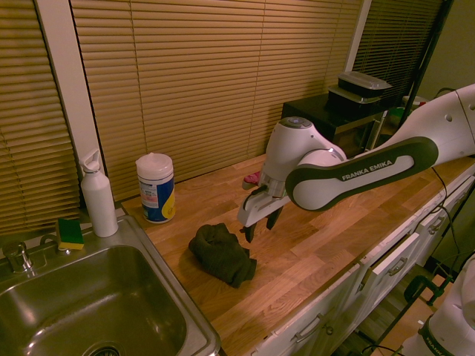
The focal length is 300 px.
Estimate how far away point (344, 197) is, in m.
0.538
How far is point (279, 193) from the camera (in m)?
0.686
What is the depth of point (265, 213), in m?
0.733
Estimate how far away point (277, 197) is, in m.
0.711
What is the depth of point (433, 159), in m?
0.470
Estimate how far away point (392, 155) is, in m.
0.481
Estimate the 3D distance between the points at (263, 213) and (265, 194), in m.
0.059
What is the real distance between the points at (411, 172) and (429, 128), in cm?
7.3
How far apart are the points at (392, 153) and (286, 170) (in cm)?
22.4
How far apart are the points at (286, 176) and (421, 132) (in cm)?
27.2
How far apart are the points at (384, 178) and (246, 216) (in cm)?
30.6
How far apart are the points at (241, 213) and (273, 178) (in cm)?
11.3
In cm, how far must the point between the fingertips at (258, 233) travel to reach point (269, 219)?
5.0
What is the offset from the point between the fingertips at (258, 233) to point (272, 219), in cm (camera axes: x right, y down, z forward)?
3.8, -3.9, 0.4
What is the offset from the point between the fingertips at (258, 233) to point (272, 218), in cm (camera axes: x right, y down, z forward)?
3.7, -4.3, 0.2
